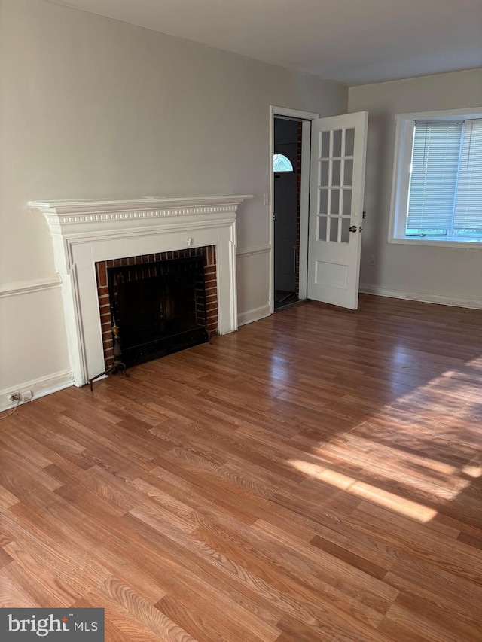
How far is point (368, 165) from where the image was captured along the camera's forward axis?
616 cm

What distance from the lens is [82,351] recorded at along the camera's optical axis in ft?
11.4

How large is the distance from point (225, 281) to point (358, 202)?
5.78 ft

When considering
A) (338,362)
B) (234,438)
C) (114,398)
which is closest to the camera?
(234,438)

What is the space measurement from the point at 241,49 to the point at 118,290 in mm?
2363

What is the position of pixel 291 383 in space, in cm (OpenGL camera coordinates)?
(36, -46, -353)

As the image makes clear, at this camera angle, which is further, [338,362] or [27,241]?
[338,362]

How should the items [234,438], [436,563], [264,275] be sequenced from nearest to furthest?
[436,563], [234,438], [264,275]

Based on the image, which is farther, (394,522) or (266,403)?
(266,403)

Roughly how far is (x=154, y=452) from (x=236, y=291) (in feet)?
7.69

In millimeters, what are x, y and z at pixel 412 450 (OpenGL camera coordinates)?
(942, -712, -2662)

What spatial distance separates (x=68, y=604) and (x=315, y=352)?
284 cm

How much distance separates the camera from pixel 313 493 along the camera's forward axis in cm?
230

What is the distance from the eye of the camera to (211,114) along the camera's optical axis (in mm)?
4238

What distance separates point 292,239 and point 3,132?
4135 mm

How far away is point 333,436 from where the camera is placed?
281 centimetres

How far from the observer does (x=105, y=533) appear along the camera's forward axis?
205 centimetres

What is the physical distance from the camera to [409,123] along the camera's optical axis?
228 inches

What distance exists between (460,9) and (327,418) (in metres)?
2.94

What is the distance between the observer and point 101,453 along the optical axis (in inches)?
105

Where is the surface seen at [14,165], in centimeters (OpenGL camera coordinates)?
(-140, 96, -300)

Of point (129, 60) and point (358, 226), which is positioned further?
point (358, 226)

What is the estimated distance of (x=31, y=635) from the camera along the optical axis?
1.62 metres
